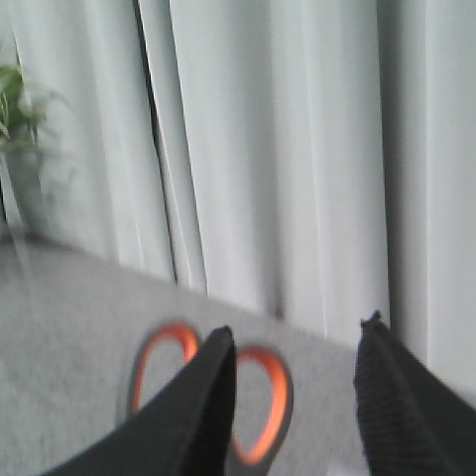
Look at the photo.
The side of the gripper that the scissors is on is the left.
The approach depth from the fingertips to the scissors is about 4.9 cm.
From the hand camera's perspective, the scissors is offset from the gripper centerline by 8.3 cm down.
